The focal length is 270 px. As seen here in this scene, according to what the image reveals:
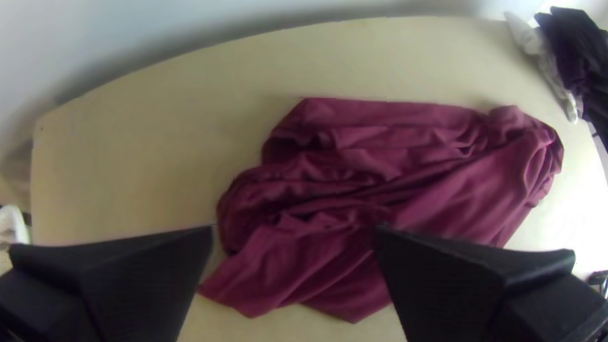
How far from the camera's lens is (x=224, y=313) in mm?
266

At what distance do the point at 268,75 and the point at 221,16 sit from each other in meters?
0.198

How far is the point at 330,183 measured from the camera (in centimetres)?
29.3

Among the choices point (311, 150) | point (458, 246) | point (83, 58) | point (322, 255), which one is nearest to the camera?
point (458, 246)

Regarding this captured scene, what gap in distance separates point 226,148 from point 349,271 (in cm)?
20.4

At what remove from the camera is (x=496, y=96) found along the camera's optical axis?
0.395 meters

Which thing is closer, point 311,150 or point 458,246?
point 458,246

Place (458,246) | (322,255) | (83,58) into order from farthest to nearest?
1. (83,58)
2. (322,255)
3. (458,246)

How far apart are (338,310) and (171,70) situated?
1.292 feet

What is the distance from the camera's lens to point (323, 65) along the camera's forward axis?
37.4cm

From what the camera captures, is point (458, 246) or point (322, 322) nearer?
point (458, 246)

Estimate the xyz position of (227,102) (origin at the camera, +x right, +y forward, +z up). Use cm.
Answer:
(-10.1, 34.5, 9.1)

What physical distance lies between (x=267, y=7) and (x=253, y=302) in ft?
1.603

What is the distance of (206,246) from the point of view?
0.100m

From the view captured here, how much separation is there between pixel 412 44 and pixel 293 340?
471 mm

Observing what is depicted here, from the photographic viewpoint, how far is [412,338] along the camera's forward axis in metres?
0.075

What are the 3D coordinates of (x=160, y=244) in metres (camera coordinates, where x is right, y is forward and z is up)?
(-0.041, 0.068, -0.021)

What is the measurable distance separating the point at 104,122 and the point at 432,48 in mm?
550

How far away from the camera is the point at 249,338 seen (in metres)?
0.260

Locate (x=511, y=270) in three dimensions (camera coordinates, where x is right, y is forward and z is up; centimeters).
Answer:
(4.8, 4.6, -2.3)

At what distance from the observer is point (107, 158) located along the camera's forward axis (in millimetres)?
308

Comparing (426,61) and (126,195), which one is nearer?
(126,195)

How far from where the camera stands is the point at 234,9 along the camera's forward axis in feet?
1.411
